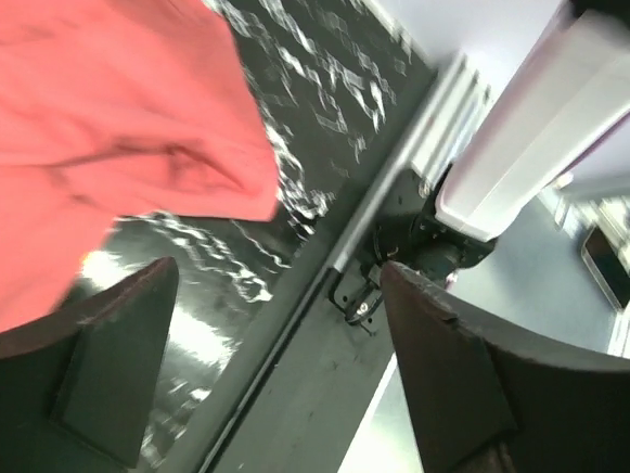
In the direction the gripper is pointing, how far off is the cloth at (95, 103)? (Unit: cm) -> That'd be 22.6 centimeters.
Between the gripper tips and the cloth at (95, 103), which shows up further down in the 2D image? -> The gripper tips are further down in the 2D image.
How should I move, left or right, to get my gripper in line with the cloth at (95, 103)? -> Left!
